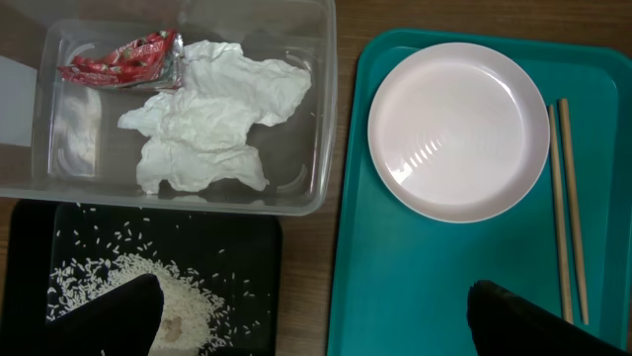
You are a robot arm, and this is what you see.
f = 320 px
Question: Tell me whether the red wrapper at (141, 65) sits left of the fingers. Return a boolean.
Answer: True

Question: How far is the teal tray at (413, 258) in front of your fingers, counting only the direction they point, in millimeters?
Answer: The teal tray at (413, 258): 203 mm.

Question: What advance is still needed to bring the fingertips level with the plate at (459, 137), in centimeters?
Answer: Close to 26.1 cm.

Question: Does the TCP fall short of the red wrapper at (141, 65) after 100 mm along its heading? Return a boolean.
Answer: True

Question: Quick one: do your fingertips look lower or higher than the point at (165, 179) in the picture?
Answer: In the picture, the fingertips appear lower than the point at (165, 179).

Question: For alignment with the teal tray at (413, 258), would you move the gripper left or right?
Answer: The teal tray at (413, 258)? right.

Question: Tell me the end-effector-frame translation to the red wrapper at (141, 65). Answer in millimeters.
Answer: The fingertips will meet the red wrapper at (141, 65) after a gripper-frame move of 175 mm to the left, 34 mm up and 264 mm forward.

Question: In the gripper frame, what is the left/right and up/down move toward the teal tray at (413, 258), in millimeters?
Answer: The sideways and vertical offset from the gripper's axis to the teal tray at (413, 258) is 104 mm to the right and 158 mm down.

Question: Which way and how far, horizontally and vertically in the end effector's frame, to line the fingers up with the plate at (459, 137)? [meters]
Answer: To line the gripper up with the plate at (459, 137) in its own frame, it should move 0.155 m to the right and 0.041 m down.

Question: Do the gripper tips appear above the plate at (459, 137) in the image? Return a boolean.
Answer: False.

